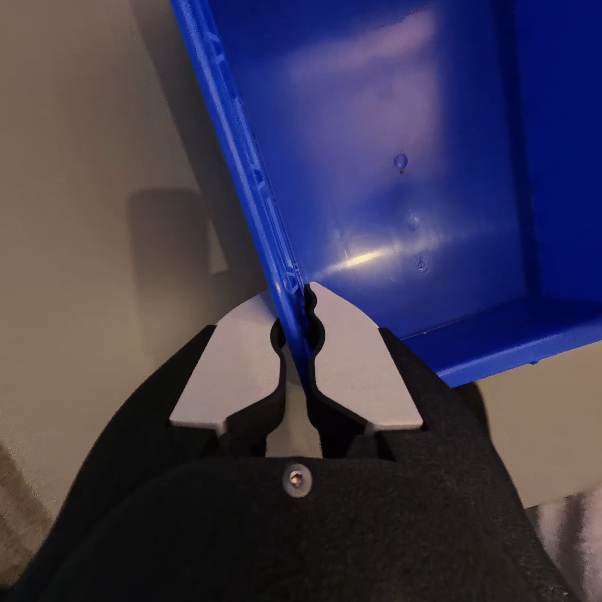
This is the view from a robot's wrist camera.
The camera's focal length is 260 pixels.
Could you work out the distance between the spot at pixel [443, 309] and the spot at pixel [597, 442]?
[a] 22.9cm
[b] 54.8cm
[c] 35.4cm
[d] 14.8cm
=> a
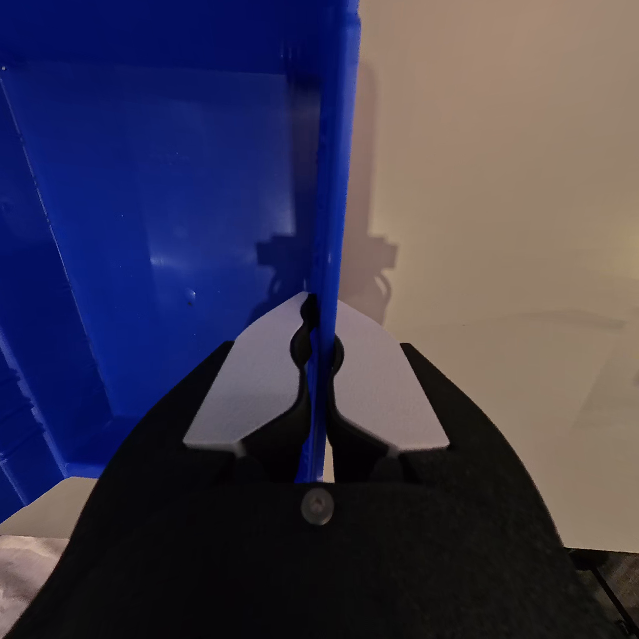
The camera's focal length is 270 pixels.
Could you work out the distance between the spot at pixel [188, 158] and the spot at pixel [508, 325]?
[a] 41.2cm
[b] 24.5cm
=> b
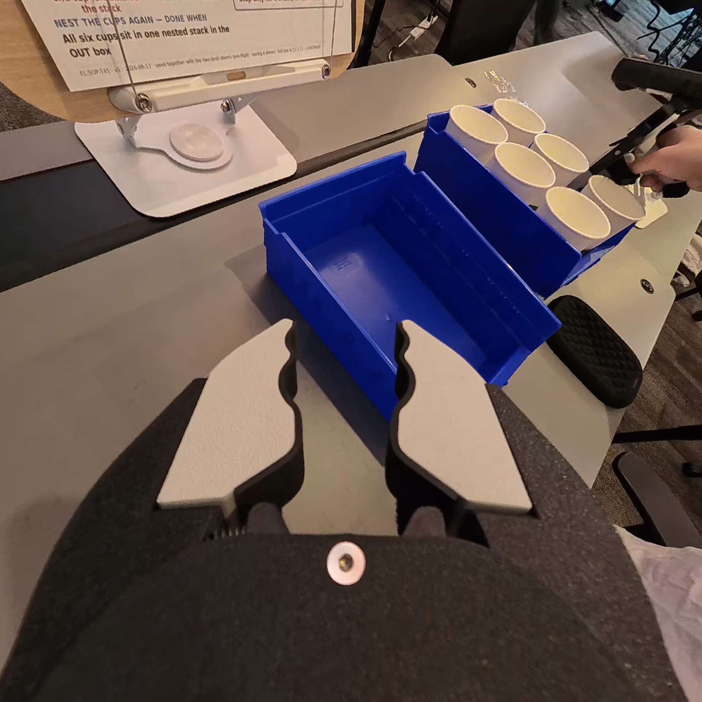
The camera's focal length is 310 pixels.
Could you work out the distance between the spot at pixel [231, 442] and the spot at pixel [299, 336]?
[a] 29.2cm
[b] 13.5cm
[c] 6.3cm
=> a
